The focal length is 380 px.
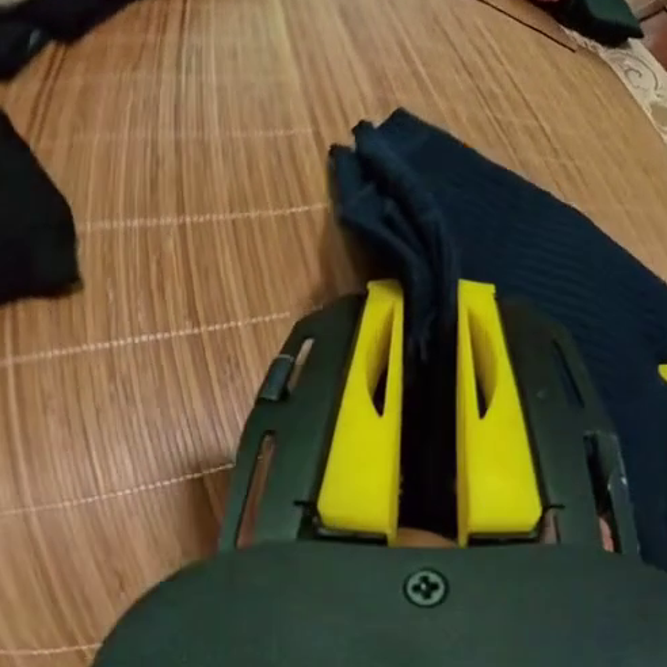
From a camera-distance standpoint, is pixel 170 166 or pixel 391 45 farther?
pixel 391 45

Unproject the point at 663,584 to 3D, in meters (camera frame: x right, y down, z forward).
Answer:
(0.049, 0.043, 0.038)

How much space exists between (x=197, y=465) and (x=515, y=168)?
1.416ft

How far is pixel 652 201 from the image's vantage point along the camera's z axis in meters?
0.517

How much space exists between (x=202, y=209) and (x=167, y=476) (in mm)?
171

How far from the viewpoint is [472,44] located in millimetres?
469

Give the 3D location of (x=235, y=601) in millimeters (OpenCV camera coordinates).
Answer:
(-17, 41, 52)

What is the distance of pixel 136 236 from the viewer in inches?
9.19

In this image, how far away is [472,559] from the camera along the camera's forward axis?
5.1cm

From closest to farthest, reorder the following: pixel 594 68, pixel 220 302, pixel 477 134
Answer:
pixel 220 302
pixel 477 134
pixel 594 68

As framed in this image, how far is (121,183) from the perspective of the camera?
0.787 feet

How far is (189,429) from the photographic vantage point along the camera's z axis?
0.689 feet

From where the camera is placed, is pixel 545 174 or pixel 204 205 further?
pixel 545 174

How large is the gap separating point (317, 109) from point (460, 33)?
37.5cm

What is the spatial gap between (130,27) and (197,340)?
326 millimetres

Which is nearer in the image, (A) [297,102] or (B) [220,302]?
(B) [220,302]

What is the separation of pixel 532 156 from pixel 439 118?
0.143 metres

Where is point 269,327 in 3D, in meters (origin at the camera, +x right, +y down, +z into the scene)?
(-0.041, -0.004, 0.244)

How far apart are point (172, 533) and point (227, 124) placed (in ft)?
0.945

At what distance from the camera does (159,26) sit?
29.1 centimetres

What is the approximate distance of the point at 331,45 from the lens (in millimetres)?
355

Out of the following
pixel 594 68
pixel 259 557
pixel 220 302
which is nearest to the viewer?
pixel 259 557

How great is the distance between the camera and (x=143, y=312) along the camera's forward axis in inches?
8.72
